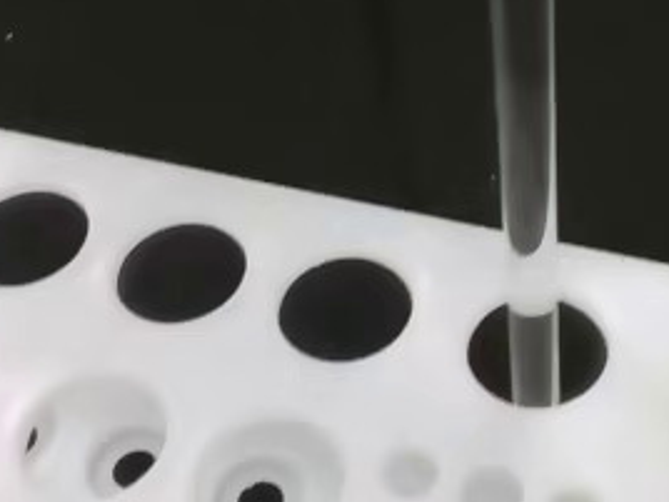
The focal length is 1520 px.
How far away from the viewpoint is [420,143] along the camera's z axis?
37.5 cm

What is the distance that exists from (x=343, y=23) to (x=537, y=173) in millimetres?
203

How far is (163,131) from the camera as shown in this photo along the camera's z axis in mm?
387

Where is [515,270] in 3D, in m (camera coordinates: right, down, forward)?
(0.028, 0.003, 0.234)

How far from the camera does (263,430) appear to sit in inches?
9.18

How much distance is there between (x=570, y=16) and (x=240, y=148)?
94 mm

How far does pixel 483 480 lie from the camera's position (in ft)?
0.726

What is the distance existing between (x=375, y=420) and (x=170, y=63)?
195mm

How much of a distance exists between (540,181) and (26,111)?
0.711 feet

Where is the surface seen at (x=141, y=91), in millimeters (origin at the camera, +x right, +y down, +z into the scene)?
(-50, -41, 396)

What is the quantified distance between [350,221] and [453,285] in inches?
0.85

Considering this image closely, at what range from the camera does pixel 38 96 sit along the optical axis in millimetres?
399

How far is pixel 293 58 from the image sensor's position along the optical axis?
0.397m

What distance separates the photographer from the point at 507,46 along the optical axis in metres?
0.191

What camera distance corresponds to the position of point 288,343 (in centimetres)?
23.9

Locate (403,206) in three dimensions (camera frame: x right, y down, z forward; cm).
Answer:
(1.6, -1.1, 36.4)

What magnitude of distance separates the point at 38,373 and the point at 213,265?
12.1 cm

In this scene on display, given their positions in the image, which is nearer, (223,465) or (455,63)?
(223,465)

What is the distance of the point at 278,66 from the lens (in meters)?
0.396

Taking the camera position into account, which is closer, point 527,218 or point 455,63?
point 527,218
